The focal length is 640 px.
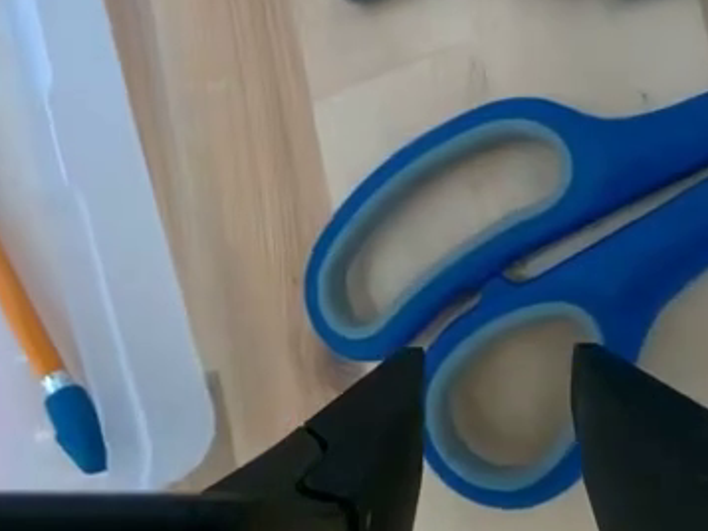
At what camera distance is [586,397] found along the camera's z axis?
0.09 m

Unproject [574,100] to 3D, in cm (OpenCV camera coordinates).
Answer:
(4.5, -3.4, 12.6)

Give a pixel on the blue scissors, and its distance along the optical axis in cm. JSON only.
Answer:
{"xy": [597, 270], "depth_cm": 11.4}

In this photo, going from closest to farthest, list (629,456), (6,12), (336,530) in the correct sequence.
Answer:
(336,530) < (629,456) < (6,12)

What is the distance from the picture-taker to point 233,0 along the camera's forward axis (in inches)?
6.69

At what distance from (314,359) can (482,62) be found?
8.0 centimetres

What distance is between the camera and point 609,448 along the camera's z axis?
8.3 centimetres

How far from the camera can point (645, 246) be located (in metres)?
0.11

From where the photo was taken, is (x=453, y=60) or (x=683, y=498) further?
(x=453, y=60)

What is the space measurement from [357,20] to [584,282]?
8.2cm

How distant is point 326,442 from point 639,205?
0.266 ft

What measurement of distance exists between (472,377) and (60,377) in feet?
0.39

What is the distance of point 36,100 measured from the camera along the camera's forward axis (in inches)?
8.10

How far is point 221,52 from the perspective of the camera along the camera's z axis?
17.2 centimetres

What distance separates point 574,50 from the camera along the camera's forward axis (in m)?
0.13

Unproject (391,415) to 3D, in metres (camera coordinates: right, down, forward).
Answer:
(0.005, 0.018, 0.078)

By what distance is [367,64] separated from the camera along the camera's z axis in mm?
150

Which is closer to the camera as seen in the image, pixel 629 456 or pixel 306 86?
pixel 629 456
